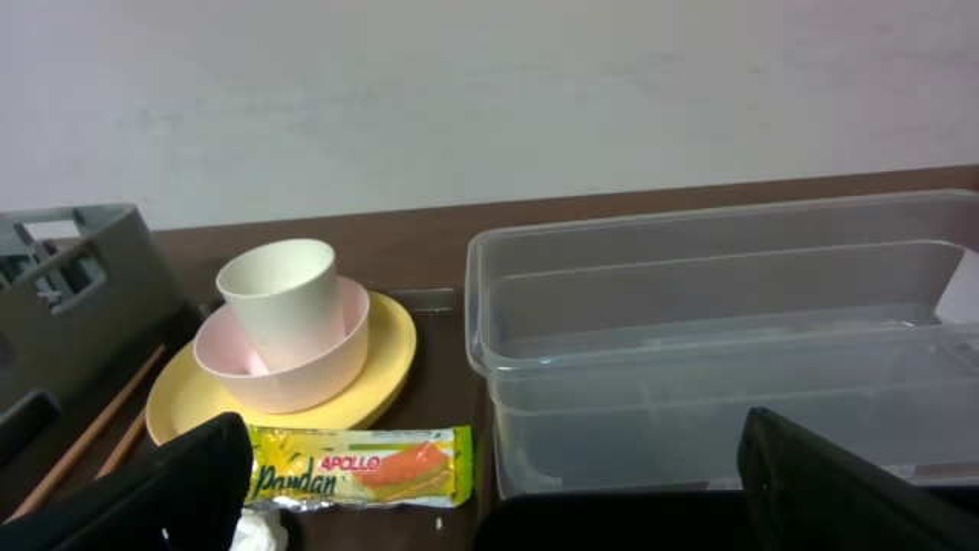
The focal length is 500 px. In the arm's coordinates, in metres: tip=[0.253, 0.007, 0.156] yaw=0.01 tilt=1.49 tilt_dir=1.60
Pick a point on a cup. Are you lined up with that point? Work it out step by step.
Cup: pixel (303, 306)
Spot straight below the gripper: below the image
Error right in the image ≈ -0.123 m
Error up in the image ≈ 0.187 m
Image right, in the arm's axes = (cos(yaw), sin(yaw)) = (cos(0.01), sin(0.01)) = (1.000, 0.010)
Image up, in the arm's axes = (-sin(yaw), cos(yaw)) = (-0.010, 1.000)
Move = error right × image right + error up × image up = -0.123 × (1.000, 0.010) + 0.187 × (-0.010, 1.000) = (-0.125, 0.186) m
New position = tip + move = (0.253, 0.007) + (-0.125, 0.186) = (0.128, 0.193) m
Distance to move = √((-0.125)² + 0.186²) = 0.224 m
Lined up (within 0.02 m)? 0.224 ≥ 0.02, so no
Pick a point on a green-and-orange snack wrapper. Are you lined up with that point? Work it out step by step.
Green-and-orange snack wrapper: pixel (317, 467)
Spot straight below the gripper: below the image
Error right in the image ≈ -0.110 m
Error up in the image ≈ 0.117 m
Image right, in the arm's axes = (cos(yaw), sin(yaw)) = (cos(0.01), sin(0.01)) = (1.000, 0.010)
Image up, in the arm's axes = (-sin(yaw), cos(yaw)) = (-0.010, 1.000)
Move = error right × image right + error up × image up = -0.110 × (1.000, 0.010) + 0.117 × (-0.010, 1.000) = (-0.111, 0.116) m
New position = tip + move = (0.253, 0.007) + (-0.111, 0.116) = (0.142, 0.123) m
Distance to move = √((-0.111)² + 0.116²) = 0.161 m
Lined up (within 0.02 m)? 0.161 ≥ 0.02, so no
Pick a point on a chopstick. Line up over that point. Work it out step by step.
Chopstick: pixel (100, 423)
Spot straight below the gripper: below the image
Error right in the image ≈ -0.287 m
Error up in the image ≈ 0.176 m
Image right, in the arm's axes = (cos(yaw), sin(yaw)) = (cos(0.01), sin(0.01)) = (1.000, 0.010)
Image up, in the arm's axes = (-sin(yaw), cos(yaw)) = (-0.010, 1.000)
Move = error right × image right + error up × image up = -0.287 × (1.000, 0.010) + 0.176 × (-0.010, 1.000) = (-0.289, 0.173) m
New position = tip + move = (0.253, 0.007) + (-0.289, 0.173) = (-0.036, 0.180) m
Distance to move = √((-0.289)² + 0.173²) = 0.337 m
Lined up already (within 0.02 m)? 0.337 ≥ 0.02, so no
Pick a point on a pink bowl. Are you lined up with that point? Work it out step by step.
Pink bowl: pixel (286, 391)
Spot straight below the gripper: below the image
Error right in the image ≈ -0.144 m
Error up in the image ≈ 0.169 m
Image right, in the arm's axes = (cos(yaw), sin(yaw)) = (cos(0.01), sin(0.01)) = (1.000, 0.010)
Image up, in the arm's axes = (-sin(yaw), cos(yaw)) = (-0.010, 1.000)
Move = error right × image right + error up × image up = -0.144 × (1.000, 0.010) + 0.169 × (-0.010, 1.000) = (-0.146, 0.168) m
New position = tip + move = (0.253, 0.007) + (-0.146, 0.168) = (0.107, 0.175) m
Distance to move = √((-0.146)² + 0.168²) = 0.223 m
Lined up (within 0.02 m)? 0.223 ≥ 0.02, so no
